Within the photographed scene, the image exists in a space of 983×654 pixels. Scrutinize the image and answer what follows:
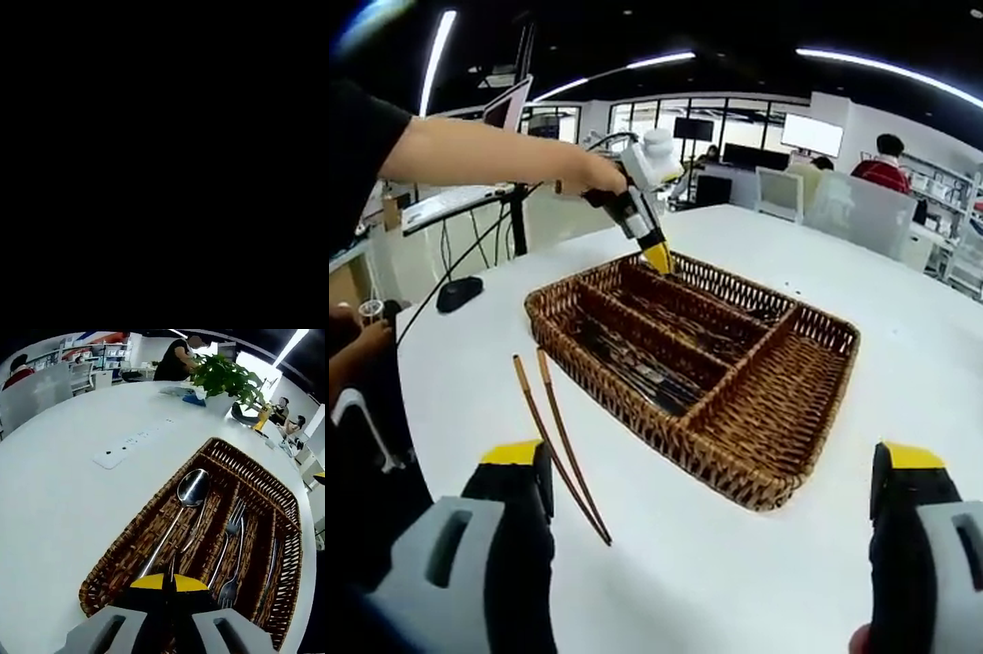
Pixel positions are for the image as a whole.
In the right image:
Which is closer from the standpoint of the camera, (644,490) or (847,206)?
(644,490)

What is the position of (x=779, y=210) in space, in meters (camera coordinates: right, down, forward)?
(0.915, -0.898, 1.921)

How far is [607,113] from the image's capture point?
4753 millimetres

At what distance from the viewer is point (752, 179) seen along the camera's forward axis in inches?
129.11

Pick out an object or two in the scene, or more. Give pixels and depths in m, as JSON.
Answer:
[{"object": "basket", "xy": [664, 441], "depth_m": 0.217}, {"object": "black mouse", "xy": [460, 294], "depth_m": 0.405}]

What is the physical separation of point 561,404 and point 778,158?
13.923 feet

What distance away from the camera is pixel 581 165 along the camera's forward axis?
33.6 centimetres

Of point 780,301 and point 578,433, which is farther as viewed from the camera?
point 780,301

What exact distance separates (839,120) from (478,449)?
5370mm

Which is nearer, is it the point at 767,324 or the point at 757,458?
the point at 757,458

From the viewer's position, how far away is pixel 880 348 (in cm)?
33.7

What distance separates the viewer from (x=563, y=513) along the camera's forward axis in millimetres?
181

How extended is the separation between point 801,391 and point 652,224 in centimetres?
28.4

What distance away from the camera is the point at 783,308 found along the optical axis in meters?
0.356

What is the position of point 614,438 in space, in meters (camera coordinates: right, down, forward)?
(-0.040, 0.099, 0.241)

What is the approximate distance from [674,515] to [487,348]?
0.294 metres

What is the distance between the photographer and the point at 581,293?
1.248 feet

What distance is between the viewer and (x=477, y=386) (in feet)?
0.916
